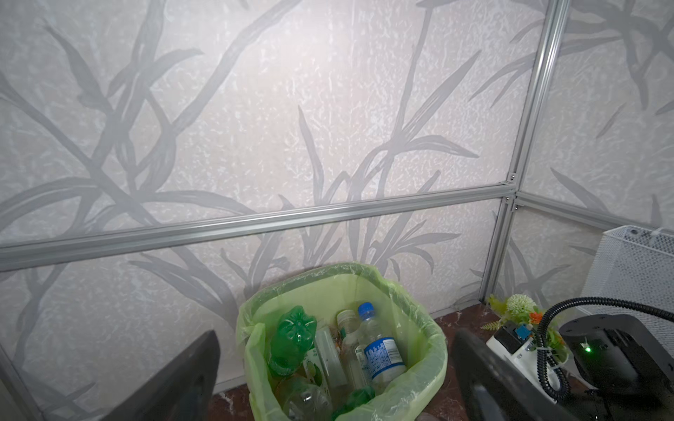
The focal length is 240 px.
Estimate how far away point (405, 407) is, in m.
0.25
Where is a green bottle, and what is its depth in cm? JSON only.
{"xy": [291, 339], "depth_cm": 34.6}
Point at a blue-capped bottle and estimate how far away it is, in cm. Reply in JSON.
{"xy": [376, 351], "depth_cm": 38.4}
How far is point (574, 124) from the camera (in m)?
0.58
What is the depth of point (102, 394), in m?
0.50
